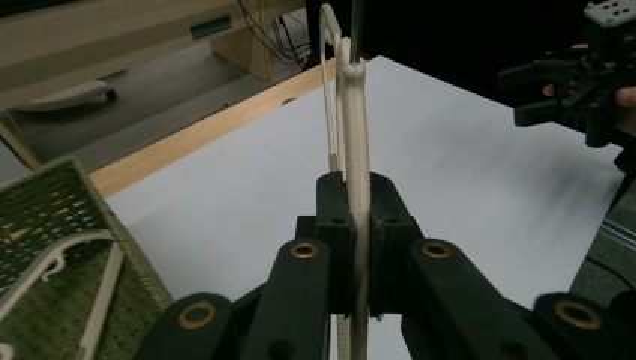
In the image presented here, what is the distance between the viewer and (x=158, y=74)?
193.3 centimetres

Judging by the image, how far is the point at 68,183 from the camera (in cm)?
33.7

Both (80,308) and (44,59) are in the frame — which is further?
(44,59)

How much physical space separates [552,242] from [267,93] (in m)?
0.540

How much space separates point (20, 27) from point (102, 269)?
1.175m

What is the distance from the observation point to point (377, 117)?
576 mm

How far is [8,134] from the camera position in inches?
45.33

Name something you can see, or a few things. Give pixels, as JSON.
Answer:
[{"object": "hanger", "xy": [354, 119]}]

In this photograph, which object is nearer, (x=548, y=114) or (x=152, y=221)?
(x=548, y=114)

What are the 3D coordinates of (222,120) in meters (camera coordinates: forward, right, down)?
(0.605, -0.178, -0.110)

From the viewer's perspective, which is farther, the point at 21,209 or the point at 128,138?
the point at 128,138

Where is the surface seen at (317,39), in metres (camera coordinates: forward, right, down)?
(1.578, -0.006, -0.683)

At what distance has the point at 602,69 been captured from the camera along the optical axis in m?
0.335

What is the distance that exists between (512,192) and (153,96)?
181.3 centimetres

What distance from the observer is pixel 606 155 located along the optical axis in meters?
0.499

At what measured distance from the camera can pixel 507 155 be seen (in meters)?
0.501

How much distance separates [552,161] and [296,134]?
0.400 metres

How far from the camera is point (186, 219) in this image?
422mm
